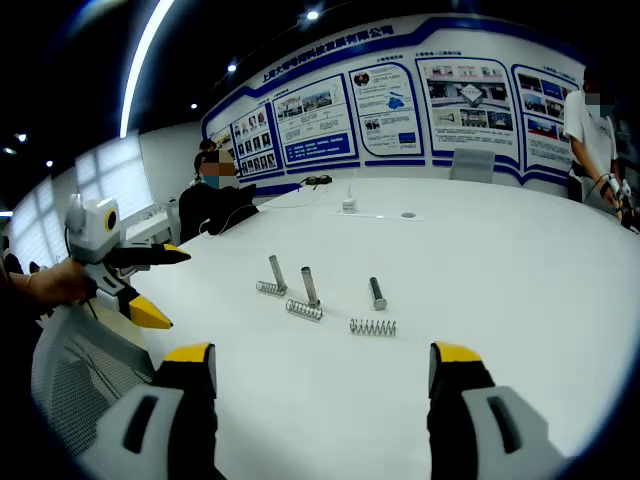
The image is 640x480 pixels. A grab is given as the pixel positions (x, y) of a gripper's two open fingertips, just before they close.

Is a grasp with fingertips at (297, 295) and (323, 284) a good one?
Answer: Yes

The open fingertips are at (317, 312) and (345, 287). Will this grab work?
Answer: No

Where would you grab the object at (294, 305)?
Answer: [[295, 285], [323, 296]]

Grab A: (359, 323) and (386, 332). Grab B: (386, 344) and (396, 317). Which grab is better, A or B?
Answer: B

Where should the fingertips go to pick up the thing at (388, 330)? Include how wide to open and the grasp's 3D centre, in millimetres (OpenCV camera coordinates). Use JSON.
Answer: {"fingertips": [[369, 339], [375, 317]], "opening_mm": 34, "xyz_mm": [55, 91, 220]}

